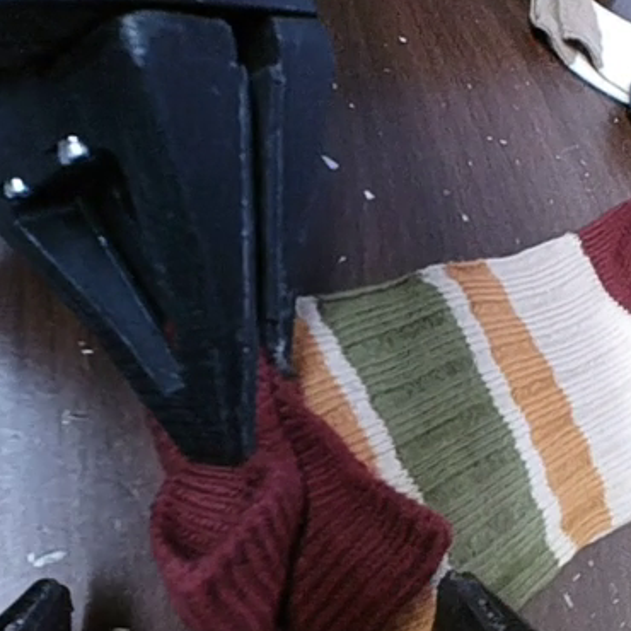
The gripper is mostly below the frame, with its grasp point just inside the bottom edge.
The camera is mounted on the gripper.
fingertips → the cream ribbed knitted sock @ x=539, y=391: 90 mm
